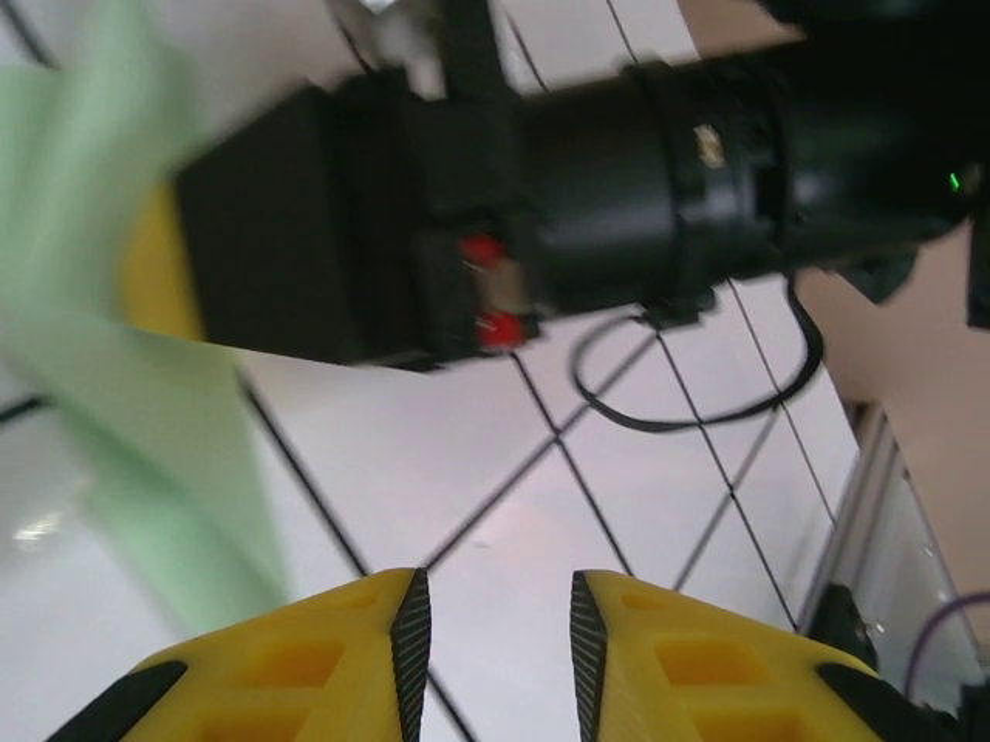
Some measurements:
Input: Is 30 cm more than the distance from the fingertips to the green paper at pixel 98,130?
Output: Yes
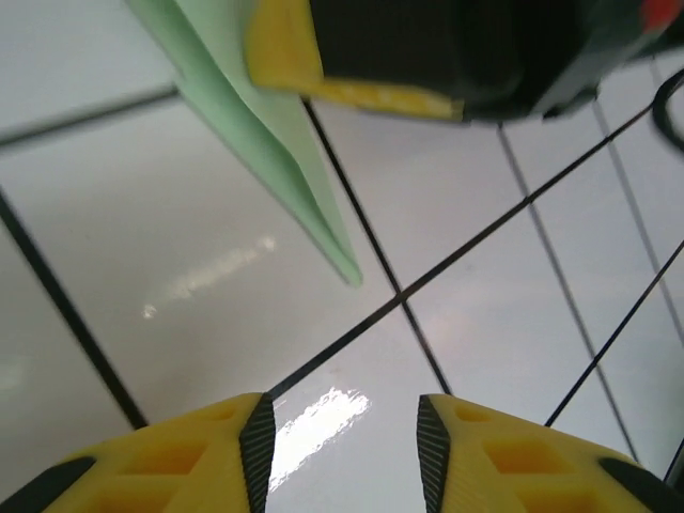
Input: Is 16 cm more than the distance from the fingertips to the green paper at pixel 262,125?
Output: Yes
